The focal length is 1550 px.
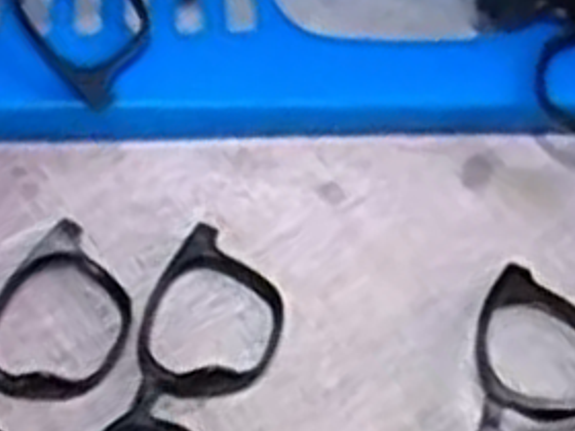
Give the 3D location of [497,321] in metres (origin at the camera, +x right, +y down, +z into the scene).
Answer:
(0.073, 0.037, 0.543)

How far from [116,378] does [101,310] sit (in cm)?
2.7

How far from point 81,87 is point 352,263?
0.118 m

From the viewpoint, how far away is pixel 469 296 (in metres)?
0.548

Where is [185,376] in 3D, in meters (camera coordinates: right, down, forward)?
(-0.034, 0.054, 0.519)

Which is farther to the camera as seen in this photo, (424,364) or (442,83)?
(442,83)

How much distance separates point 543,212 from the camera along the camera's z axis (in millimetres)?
575

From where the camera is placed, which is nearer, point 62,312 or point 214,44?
point 62,312

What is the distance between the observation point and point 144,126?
575 millimetres

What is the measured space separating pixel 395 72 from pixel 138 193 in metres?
0.111

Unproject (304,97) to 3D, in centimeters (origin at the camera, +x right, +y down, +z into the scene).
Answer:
(0.7, -4.5, 58.9)

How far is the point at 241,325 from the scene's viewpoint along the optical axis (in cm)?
53.4

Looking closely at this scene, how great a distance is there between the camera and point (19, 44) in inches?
23.00

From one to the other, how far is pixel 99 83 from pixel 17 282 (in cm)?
8.1

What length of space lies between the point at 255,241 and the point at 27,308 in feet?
0.281

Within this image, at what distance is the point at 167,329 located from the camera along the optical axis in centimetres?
53.1

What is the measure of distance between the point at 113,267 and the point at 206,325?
0.137 feet

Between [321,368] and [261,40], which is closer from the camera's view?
[321,368]

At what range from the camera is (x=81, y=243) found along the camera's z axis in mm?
544

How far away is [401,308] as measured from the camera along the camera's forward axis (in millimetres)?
545

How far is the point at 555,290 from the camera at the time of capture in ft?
1.809
